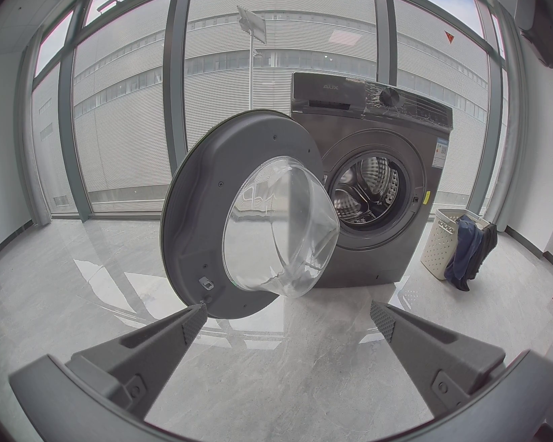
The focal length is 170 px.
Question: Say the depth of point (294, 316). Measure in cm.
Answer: Maybe 66.1cm.

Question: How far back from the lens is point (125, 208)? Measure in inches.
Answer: Roughly 57.0in from the viewpoint.

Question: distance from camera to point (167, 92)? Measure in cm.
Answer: Roughly 89.1cm from the viewpoint.

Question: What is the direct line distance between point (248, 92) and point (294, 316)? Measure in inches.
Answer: It's about 53.8in.

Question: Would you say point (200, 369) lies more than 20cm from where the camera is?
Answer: yes

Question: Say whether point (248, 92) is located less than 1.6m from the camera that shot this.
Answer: yes

